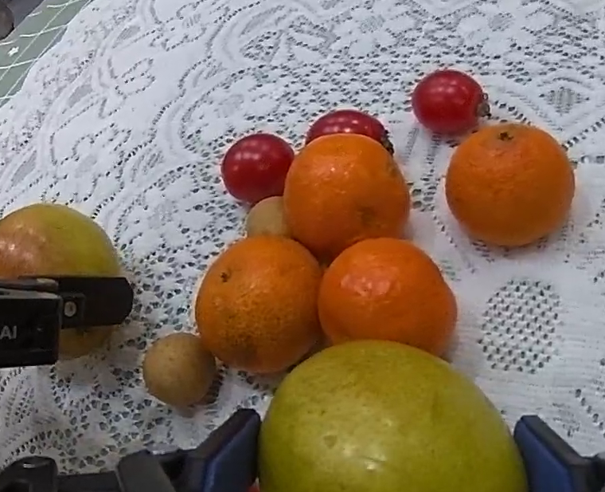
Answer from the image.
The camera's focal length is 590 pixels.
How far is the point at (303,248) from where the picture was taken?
20.5 cm
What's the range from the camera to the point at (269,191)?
25.7 cm
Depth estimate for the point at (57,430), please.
23.6 cm
